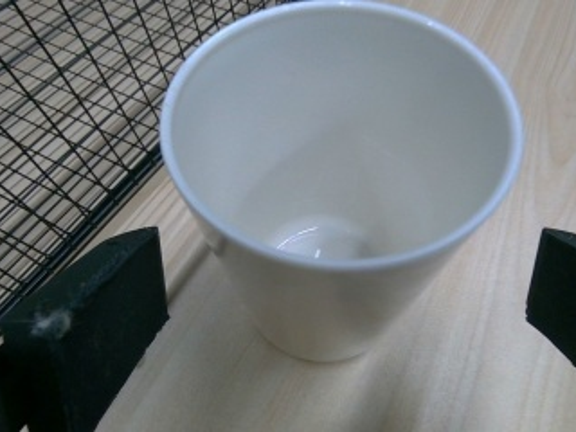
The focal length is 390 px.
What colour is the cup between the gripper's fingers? The cup is white.
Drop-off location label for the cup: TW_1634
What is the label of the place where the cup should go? The cup should go to the location labelled TW_1634.
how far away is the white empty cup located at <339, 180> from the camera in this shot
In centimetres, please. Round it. 15 centimetres
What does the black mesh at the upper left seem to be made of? Metal wire
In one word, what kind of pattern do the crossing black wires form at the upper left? Grid
